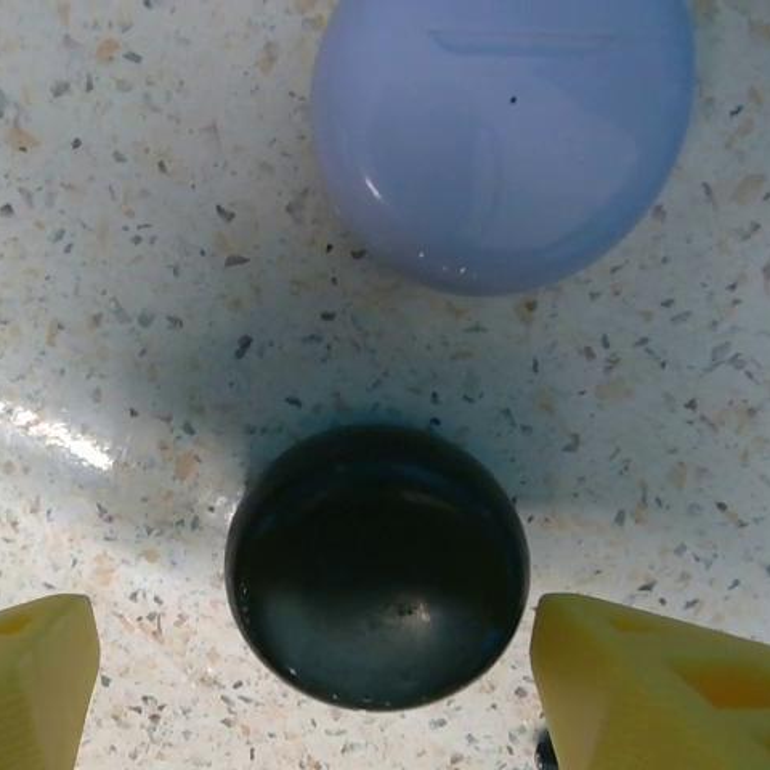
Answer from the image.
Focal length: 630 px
(1) Of the two sideways gaps around the purple case at pixel (502, 135), is the gap to the left border the larger one?
Solution: yes
(2) Rotating the image by a half turn, which half holds the purple case at pixel (502, 135), right or left?
Solution: left
